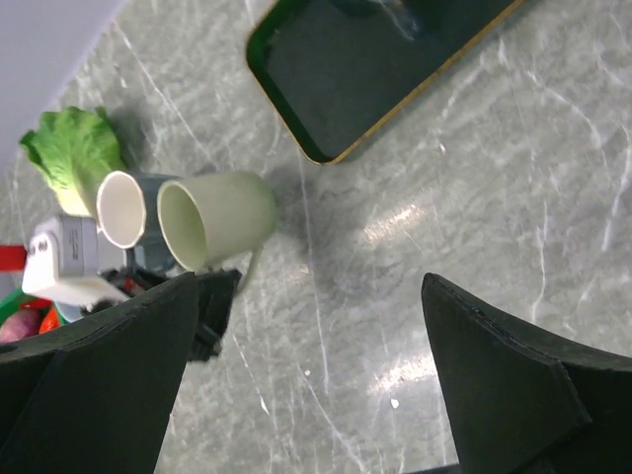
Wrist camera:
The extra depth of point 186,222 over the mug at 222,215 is 5 centimeters.
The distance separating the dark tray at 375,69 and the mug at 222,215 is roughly 21 centimeters.
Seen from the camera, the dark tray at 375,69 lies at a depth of 38 centimeters.
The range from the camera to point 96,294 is 27 centimeters.
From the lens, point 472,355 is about 10 centimeters away.
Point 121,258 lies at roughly 51 centimeters from the camera.
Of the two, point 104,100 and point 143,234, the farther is point 104,100.
